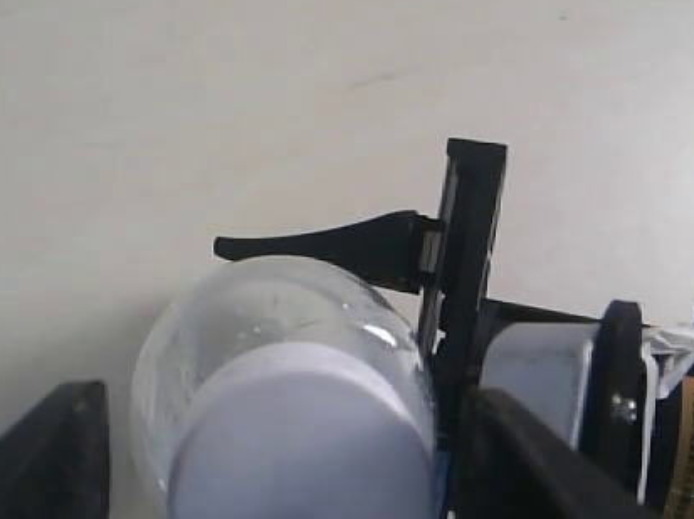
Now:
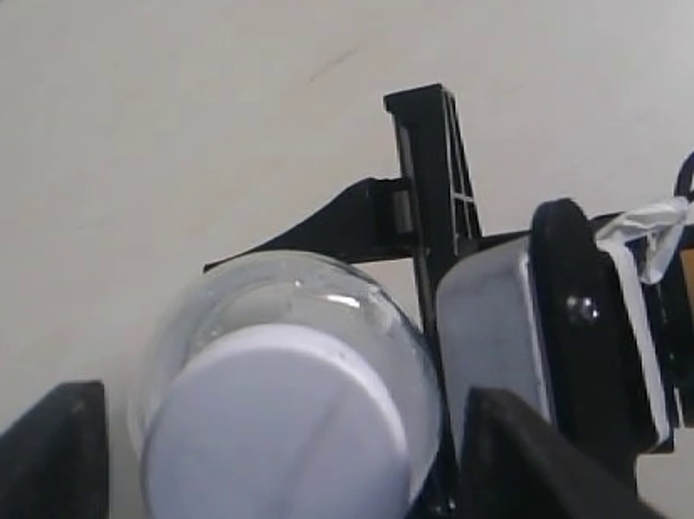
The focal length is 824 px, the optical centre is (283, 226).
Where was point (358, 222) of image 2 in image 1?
[394, 247]
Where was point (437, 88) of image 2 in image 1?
[502, 148]
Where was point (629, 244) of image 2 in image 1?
[654, 357]
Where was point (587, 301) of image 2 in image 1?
[631, 403]
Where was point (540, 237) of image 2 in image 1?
[611, 332]
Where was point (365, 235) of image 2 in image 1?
[397, 265]
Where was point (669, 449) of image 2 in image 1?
out of view
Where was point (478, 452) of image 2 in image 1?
on the gripper
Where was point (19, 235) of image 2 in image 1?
[25, 135]
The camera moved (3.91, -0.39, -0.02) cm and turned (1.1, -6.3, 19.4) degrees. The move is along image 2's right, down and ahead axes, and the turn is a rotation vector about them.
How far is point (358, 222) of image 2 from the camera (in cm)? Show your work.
Same point in image 1: (394, 247)
Lens distortion: small
Corrected for the turn = (394, 247) rotated by (-1.1, 6.3, -19.4) degrees = (490, 209)
Parallax in x = 490 - 358 = 132 px
Pixels from centre = 490 - 283 = 207 px
Depth = (focal length * move right - pixels from centre * move ahead) / parallax = (824 * 3.91 - 207 * (-0.02)) / 132 = (3221.84 - (-4.14)) / 132 = 3225.98 / 132 = 24.4 cm
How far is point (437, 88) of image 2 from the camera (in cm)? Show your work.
Same point in image 1: (502, 148)
Lens distortion: small
Corrected for the turn = (502, 148) rotated by (-1.1, 6.3, -19.4) degrees = (562, 75)
Parallax in x = 562 - 437 = 125 px
Pixels from centre = 562 - 283 = 279 px
Depth = (focal length * move right - pixels from centre * move ahead) / parallax = (824 * 3.91 - 279 * (-0.02)) / 125 = (3221.84 - (-5.58)) / 125 = 3227.42 / 125 = 25.8 cm
